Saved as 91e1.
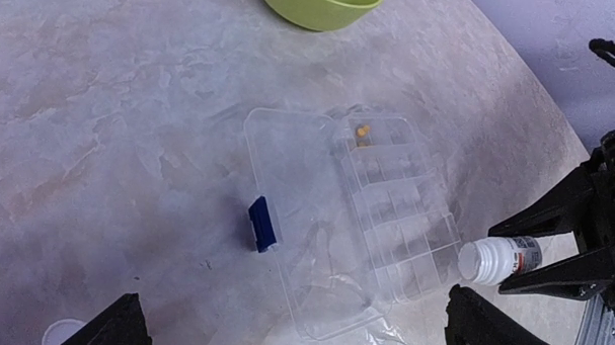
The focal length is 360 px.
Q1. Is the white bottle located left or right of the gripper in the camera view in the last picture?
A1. right

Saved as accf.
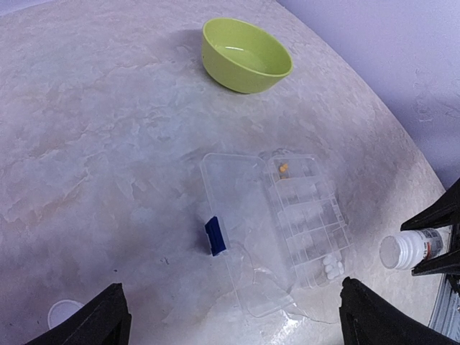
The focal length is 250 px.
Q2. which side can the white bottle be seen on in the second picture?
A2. right

